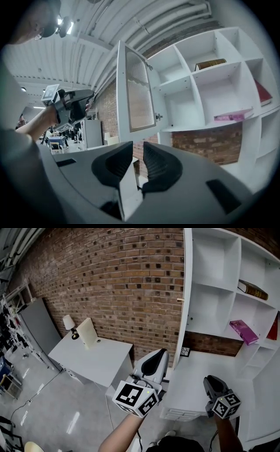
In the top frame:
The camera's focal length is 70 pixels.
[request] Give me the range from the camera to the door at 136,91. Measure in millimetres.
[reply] Around 347 millimetres.
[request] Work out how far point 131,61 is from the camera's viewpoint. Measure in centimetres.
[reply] I'd estimate 36.8 centimetres.
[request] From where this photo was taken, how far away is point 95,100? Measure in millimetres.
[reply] Point 95,100 sits about 2890 millimetres away.
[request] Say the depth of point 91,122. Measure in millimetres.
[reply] 1830 millimetres from the camera.
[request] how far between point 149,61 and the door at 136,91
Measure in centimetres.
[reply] roughly 44.2 centimetres
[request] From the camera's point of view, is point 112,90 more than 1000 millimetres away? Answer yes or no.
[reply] yes
